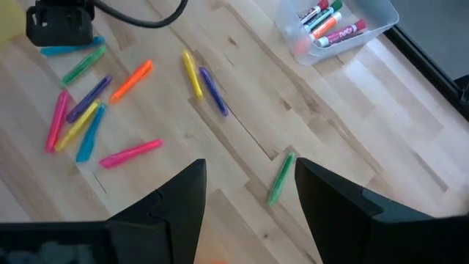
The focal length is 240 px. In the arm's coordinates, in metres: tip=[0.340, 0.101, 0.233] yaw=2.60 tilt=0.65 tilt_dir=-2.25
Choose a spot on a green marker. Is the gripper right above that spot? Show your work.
Green marker: at (275, 191)
Spot straight below the gripper: (223, 191)
Gap right in the picture ≈ 0.078 m
Gap up in the picture ≈ 0.001 m
Picture right, in the arm's axes = (cos(yaw), sin(yaw)) = (cos(2.60), sin(2.60)) = (-0.857, 0.516)
Picture up, in the arm's axes = (-sin(yaw), cos(yaw)) = (-0.516, -0.857)
Move = gap right × picture right + gap up × picture up = 0.078 × (-0.857, 0.516) + 0.001 × (-0.516, -0.857) = (-0.067, 0.039) m
Target = tip + move = (0.340, 0.101) + (-0.067, 0.039) = (0.273, 0.140) m
Length of the move = √((-0.067)² + 0.039²) = 0.078 m
Lined up (within 0.02 m)? 0.078 ≥ 0.02, so no
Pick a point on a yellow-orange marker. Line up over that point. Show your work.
Yellow-orange marker: at (143, 70)
Spot straight below the gripper: (223, 191)
Gap right in the picture ≈ -0.125 m
Gap up in the picture ≈ 0.178 m
Picture right, in the arm's axes = (cos(yaw), sin(yaw)) = (cos(2.60), sin(2.60)) = (-0.857, 0.516)
Picture up, in the arm's axes = (-sin(yaw), cos(yaw)) = (-0.516, -0.857)
Move = gap right × picture right + gap up × picture up = -0.125 × (-0.857, 0.516) + 0.178 × (-0.516, -0.857) = (0.015, -0.217) m
Target = tip + move = (0.340, 0.101) + (0.015, -0.217) = (0.355, -0.116) m
Length of the move = √(0.015² + (-0.217)²) = 0.218 m
Lined up to begin with (within 0.02 m)? 0.218 ≥ 0.02, so no
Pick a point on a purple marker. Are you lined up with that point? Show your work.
Purple marker: at (78, 109)
Spot straight below the gripper: (223, 191)
Gap right in the picture ≈ -0.207 m
Gap up in the picture ≈ 0.109 m
Picture right, in the arm's axes = (cos(yaw), sin(yaw)) = (cos(2.60), sin(2.60)) = (-0.857, 0.516)
Picture up, in the arm's axes = (-sin(yaw), cos(yaw)) = (-0.516, -0.857)
Move = gap right × picture right + gap up × picture up = -0.207 × (-0.857, 0.516) + 0.109 × (-0.516, -0.857) = (0.121, -0.200) m
Target = tip + move = (0.340, 0.101) + (0.121, -0.200) = (0.461, -0.099) m
Length of the move = √(0.121² + (-0.200)²) = 0.234 m
Lined up (within 0.02 m)? 0.234 ≥ 0.02, so no
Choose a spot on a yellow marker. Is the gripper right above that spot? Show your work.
Yellow marker: at (78, 125)
Spot straight below the gripper: (223, 191)
Gap right in the picture ≈ -0.202 m
Gap up in the picture ≈ 0.085 m
Picture right, in the arm's axes = (cos(yaw), sin(yaw)) = (cos(2.60), sin(2.60)) = (-0.857, 0.516)
Picture up, in the arm's axes = (-sin(yaw), cos(yaw)) = (-0.516, -0.857)
Move = gap right × picture right + gap up × picture up = -0.202 × (-0.857, 0.516) + 0.085 × (-0.516, -0.857) = (0.129, -0.177) m
Target = tip + move = (0.340, 0.101) + (0.129, -0.177) = (0.469, -0.076) m
Length of the move = √(0.129² + (-0.177)²) = 0.219 m
Lined up (within 0.02 m)? 0.219 ≥ 0.02, so no
